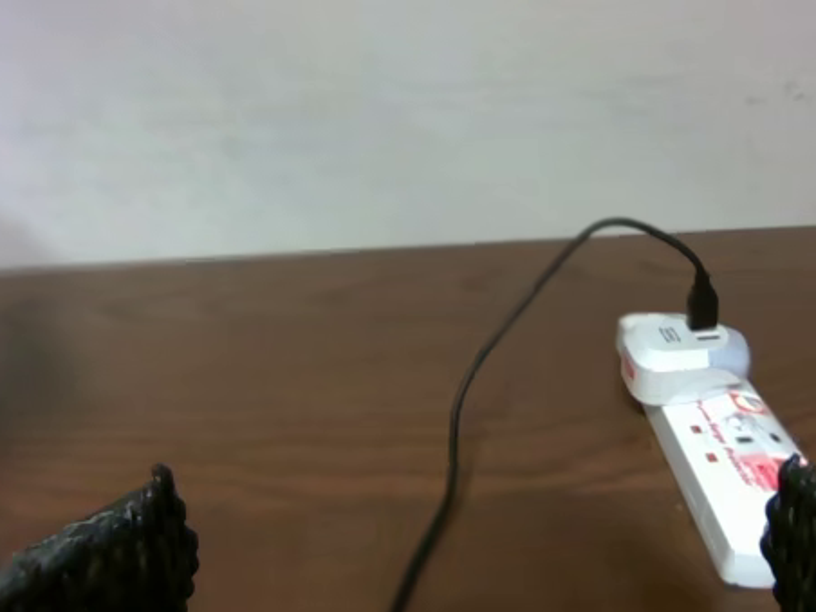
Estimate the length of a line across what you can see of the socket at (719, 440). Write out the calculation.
Physical span ≈ 6.6 cm
Edge pixels: (670, 465), (774, 414)
Span in the image = √((774 - 670)² + (465 - 414)²) = 116 px
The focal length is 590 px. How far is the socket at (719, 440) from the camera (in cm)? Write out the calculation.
Distance from the camera = focal length × physical span / span in the image = 590 × 6.6 / 116 = 33.6 cm
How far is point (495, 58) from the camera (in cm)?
53.0
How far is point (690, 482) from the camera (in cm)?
29.8
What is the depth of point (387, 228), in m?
0.61
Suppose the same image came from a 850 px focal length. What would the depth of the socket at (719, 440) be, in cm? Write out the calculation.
Distance from the camera = focal length × physical span / span in the image = 850 × 6.6 / 116 = 48.4 cm
